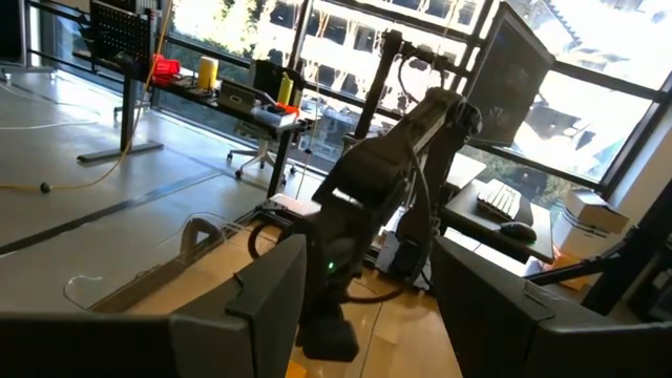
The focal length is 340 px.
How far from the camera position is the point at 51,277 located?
1543 millimetres

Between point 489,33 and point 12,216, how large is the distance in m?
2.424

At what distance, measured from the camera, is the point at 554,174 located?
3.239 metres

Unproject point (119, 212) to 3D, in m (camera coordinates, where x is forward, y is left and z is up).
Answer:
(2.138, 1.399, -0.132)

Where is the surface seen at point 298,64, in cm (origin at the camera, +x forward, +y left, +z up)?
(354.3, 42.4, 133.2)

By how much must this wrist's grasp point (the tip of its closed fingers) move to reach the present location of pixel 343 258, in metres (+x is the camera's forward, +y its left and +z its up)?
(0.246, 0.005, -0.051)

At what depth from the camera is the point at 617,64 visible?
112.12 inches

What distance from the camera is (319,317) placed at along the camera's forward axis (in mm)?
412

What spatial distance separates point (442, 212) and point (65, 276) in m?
1.717

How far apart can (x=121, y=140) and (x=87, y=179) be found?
0.563 metres

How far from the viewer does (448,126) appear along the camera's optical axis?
1.777 ft

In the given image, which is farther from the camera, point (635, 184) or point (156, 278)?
point (635, 184)

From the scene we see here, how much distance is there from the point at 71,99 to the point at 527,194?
4.927 metres

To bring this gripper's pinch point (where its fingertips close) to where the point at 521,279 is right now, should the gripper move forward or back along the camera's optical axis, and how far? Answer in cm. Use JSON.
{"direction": "back", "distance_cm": 3.5}

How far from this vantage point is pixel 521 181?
3.346 meters

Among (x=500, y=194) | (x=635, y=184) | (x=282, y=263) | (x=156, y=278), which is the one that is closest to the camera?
(x=282, y=263)

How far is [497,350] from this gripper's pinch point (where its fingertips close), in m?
0.049

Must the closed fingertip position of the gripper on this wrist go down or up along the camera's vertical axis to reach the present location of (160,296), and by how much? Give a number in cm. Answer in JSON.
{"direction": "down", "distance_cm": 14.6}

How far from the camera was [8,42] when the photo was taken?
367.8cm

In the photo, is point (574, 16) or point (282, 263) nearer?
point (282, 263)

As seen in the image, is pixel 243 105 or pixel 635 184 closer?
pixel 243 105

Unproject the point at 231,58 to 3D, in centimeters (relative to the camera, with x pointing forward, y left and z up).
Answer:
(363.6, 116.0, 143.9)

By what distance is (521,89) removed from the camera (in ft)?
3.739

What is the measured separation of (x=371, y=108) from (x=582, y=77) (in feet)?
8.963

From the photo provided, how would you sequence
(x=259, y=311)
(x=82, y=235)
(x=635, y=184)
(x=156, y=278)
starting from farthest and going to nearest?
(x=635, y=184), (x=82, y=235), (x=156, y=278), (x=259, y=311)

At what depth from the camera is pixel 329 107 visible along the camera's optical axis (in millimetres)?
3534

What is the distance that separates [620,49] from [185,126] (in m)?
4.329
